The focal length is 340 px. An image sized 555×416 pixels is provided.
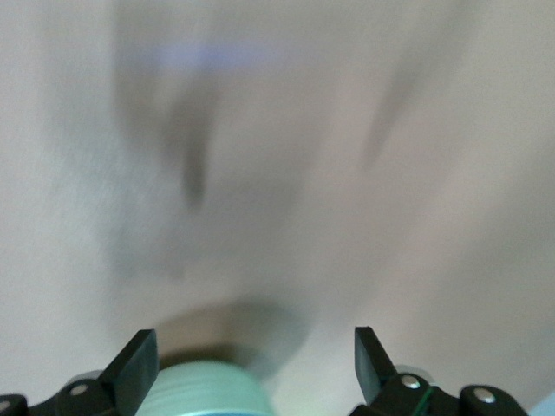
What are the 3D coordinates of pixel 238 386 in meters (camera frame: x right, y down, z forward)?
(-0.031, 0.131, 0.248)

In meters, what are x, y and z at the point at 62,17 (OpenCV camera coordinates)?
(-0.083, -0.073, 0.126)

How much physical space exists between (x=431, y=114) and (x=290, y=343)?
0.211 m

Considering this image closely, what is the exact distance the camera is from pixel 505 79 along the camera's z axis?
0.618 feet

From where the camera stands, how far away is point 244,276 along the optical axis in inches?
9.01

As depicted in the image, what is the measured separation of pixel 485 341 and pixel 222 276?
338 millimetres

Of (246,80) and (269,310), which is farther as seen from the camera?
(269,310)

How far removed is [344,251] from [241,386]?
0.127m

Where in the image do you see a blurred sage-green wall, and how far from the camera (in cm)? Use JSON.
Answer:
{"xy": [204, 391], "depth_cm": 23.3}

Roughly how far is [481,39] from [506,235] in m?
0.172

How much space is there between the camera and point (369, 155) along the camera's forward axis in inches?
7.73

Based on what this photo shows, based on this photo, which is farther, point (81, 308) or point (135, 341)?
point (81, 308)

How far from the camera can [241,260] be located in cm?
22.0

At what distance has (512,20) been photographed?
169mm

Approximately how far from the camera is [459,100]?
18.9 centimetres

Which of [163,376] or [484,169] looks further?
[163,376]

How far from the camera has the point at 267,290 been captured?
9.55 inches

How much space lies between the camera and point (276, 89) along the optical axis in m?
0.161
